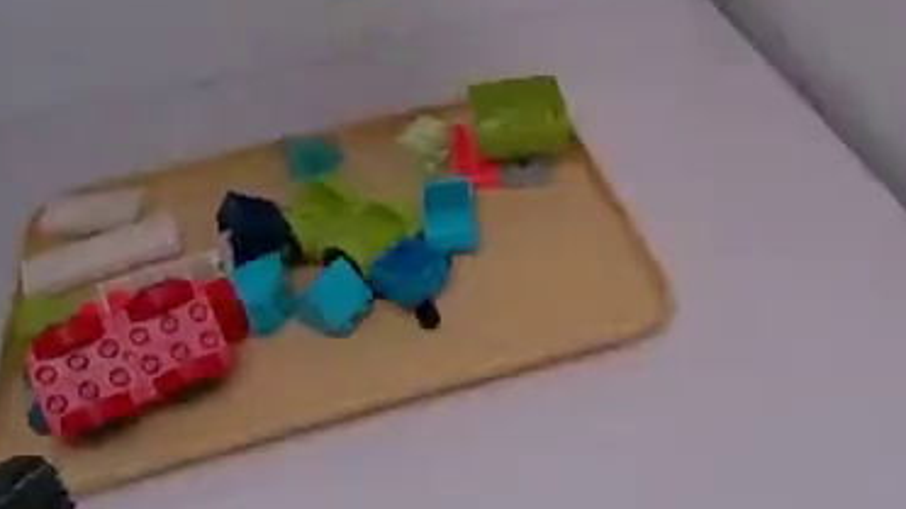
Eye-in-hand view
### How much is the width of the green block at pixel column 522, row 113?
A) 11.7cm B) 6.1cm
B

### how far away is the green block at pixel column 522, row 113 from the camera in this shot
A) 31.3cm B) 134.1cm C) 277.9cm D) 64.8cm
D

